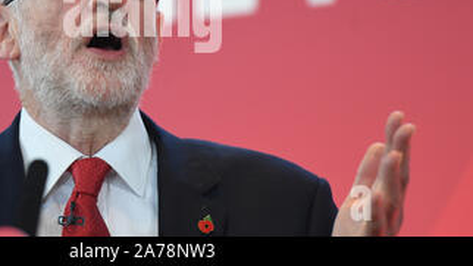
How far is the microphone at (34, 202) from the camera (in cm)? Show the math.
Opposite edges: (40, 159), (25, 233)
Physical size parallel to the image plane ≈ 7.5 cm
Apparent size = √((40 − 25)² + (233 − 159)²) = 76 px
Focal length ≈ 4640 px
Depth = focal length × physical size / apparent size = 4640 × 7.5 / 76 = 457.9 cm
